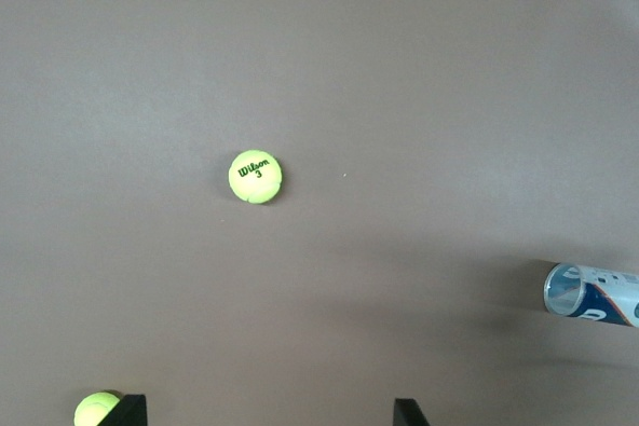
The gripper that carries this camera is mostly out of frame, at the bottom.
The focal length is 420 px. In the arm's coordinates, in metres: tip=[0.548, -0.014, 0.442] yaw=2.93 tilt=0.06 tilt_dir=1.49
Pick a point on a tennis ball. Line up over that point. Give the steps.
Tennis ball: at (254, 172)
Going straight down, the gripper lands at: (287, 260)
Gap right in the picture ≈ -0.038 m
Gap up in the picture ≈ 0.122 m
Picture right, in the arm's axes = (cos(yaw), sin(yaw)) = (cos(2.93), sin(2.93)) = (-0.978, 0.210)
Picture up, in the arm's axes = (-sin(yaw), cos(yaw)) = (-0.210, -0.978)
Move = gap right * picture right + gap up * picture up = -0.038 * (-0.978, 0.210) + 0.122 * (-0.210, -0.978) = (0.012, -0.127) m
Goal = tip + move = (0.548, -0.014) + (0.012, -0.127) = (0.560, -0.141) m
Length of the move = sqrt(0.012^2 + (-0.127)^2) = 0.128 m
Lined up already (within 0.02 m)? 0.128 >= 0.02, so no
